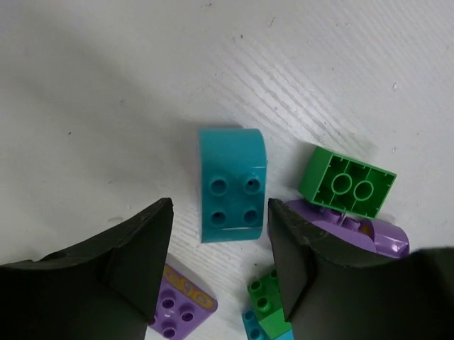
Give me the width of the blue lego at (x=232, y=152), please. I need it in inches. Answer in a sentence.
Answer:
My estimate is 1.2 inches.
Can I get the width of the green brick at (x=338, y=182) (inches)? Tell me briefly.
Answer:
1.2 inches or so.
Estimate the distance from the camera to the green lego at (x=264, y=290). I need it in inches. Tell me briefly.
Answer:
Roughly 7.3 inches from the viewpoint.
Please tell me whether the green brick at (x=338, y=182) or the blue lego at (x=232, y=152) is farther from the camera. Answer in a sentence.
Answer:
I think the green brick.
Length of the blue lego at (x=232, y=152) (longest side) (inches)? Answer in a sentence.
Answer:
It measures roughly 2.3 inches.
how far away is the blue lego at (x=232, y=152) from the green brick at (x=338, y=182)
I need it in inches. Tell me briefly.
Answer:
~2.9 inches
From the image, estimate how long the green brick at (x=338, y=182) really is. I need it in inches. Tell me briefly.
Answer:
2.0 inches, roughly.
